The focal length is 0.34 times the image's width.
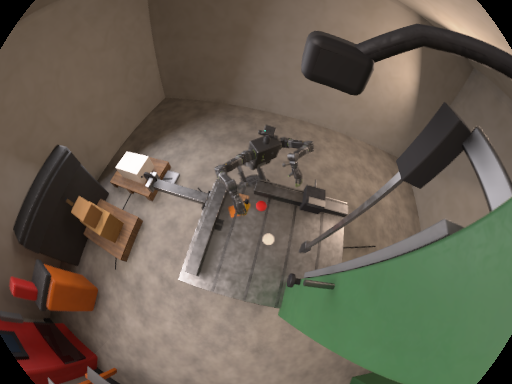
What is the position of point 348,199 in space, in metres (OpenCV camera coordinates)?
(1.646, 0.133, 2.847)

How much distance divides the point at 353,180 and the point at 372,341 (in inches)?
129.70

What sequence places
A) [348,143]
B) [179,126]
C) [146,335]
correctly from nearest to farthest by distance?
[146,335], [179,126], [348,143]

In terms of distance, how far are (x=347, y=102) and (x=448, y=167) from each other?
2.684 metres

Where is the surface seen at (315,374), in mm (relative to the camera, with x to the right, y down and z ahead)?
(823, 2526, 1395)

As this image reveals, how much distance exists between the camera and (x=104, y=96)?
6.798 feet

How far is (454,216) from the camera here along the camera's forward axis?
1765 mm

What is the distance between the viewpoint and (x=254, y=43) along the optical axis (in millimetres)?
2501

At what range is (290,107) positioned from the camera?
3612 millimetres

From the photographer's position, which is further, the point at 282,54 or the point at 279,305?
the point at 282,54

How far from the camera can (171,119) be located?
137.43 inches

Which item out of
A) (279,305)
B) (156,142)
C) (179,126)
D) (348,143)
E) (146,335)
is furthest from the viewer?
(348,143)

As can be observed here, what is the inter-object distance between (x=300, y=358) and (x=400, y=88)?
16.246ft

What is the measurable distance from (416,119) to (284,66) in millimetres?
3240

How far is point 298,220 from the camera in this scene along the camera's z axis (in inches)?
62.51

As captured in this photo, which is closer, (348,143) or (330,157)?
(330,157)

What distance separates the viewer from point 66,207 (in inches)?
58.29

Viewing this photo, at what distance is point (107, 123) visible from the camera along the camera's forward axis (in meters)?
2.413

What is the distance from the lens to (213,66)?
10.063ft

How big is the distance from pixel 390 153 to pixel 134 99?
21.196 feet

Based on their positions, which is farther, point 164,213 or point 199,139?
point 199,139

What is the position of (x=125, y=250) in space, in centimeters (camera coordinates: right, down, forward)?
(-184.5, 82.7, 192.5)

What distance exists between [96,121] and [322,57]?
373.4cm
